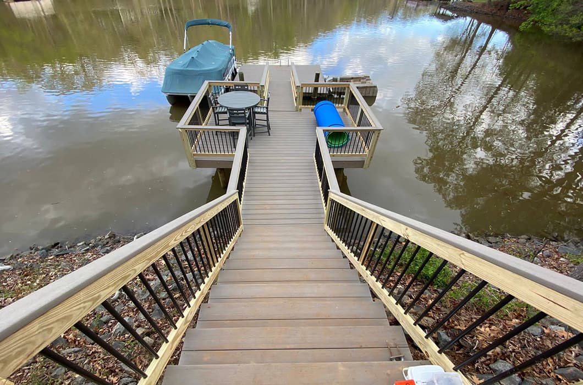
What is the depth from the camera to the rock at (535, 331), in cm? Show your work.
Edge pixels: (525, 330), (543, 330)
Actual size across the line of sight ≈ 19.8 cm
Apparent size = 543 − 525 = 18 px
Focal length ≈ 230 px
Depth = focal length × actual size / apparent size = 230 × 19.8 / 18 = 253.0 cm
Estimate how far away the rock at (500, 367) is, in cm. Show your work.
Edge pixels: (492, 371), (509, 362)
Actual size across the line of sight ≈ 16.9 cm
Apparent size = √((509 − 492)² + (371 − 362)²) = 19 px
Depth = focal length × actual size / apparent size = 230 × 16.9 / 19 = 204.6 cm
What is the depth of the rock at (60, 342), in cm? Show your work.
Edge pixels: (53, 347), (65, 338)
Actual size across the line of sight ≈ 16.7 cm
Apparent size = √((65 − 53)² + (347 − 338)²) = 15 px
Depth = focal length × actual size / apparent size = 230 × 16.7 / 15 = 256.1 cm
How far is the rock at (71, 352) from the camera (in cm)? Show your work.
Edge pixels: (60, 353), (82, 350)
Actual size across the line of sight ≈ 25.0 cm
Apparent size = √((82 − 60)² + (353 − 350)²) = 22 px
Depth = focal length × actual size / apparent size = 230 × 25.0 / 22 = 261.4 cm
